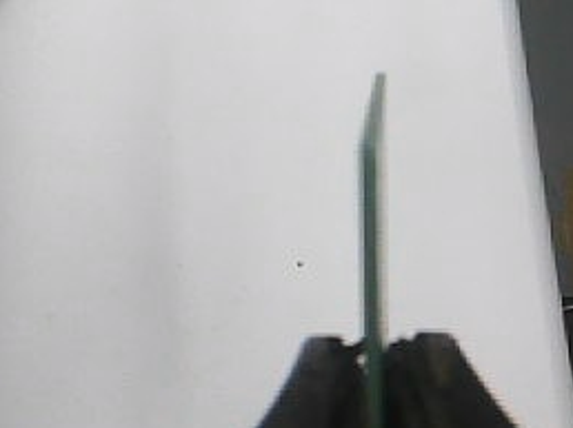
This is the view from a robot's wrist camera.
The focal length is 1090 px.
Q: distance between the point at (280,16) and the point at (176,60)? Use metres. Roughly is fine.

About 0.04 metres apart.

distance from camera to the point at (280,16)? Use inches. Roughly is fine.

15 inches from the camera.

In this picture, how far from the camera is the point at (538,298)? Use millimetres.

Its depth is about 344 millimetres.

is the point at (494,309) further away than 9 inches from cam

yes

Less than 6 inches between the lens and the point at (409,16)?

no

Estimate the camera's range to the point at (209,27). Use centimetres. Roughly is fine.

I'd estimate 37 centimetres.

